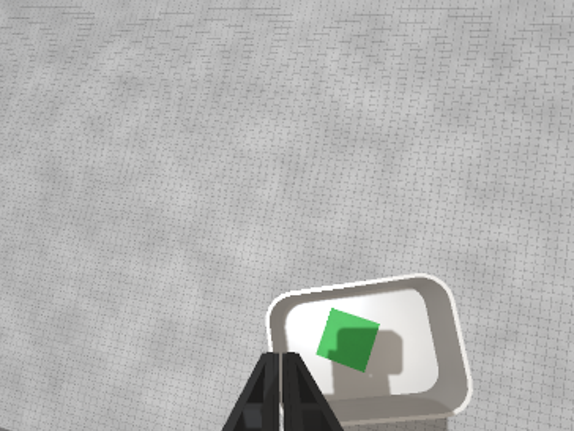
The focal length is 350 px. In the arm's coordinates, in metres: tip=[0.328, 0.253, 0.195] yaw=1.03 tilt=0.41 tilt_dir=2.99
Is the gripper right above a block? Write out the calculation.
Block: at (347, 340)
Going straight down, the gripper lands at: (320, 333)
Offset right in the picture ≈ 0.029 m
Offset up in the picture ≈ -0.005 m
Picture right, in the arm's axes = (cos(yaw), sin(yaw)) = (cos(1.03), sin(1.03)) = (0.515, 0.857)
Picture up, in the arm's axes = (-sin(yaw), cos(yaw)) = (-0.857, 0.515)
Move = offset right · picture right + offset up · picture up = 0.029 · (0.515, 0.857) + (-0.005) · (-0.857, 0.515) = (0.019, 0.022) m
New position = tip + move = (0.328, 0.253) + (0.019, 0.022) = (0.347, 0.275) m
Distance to move = √(0.019² + 0.022²) = 0.029 m
Lined up (within 0.02 m)? 0.029 ≥ 0.02, so no
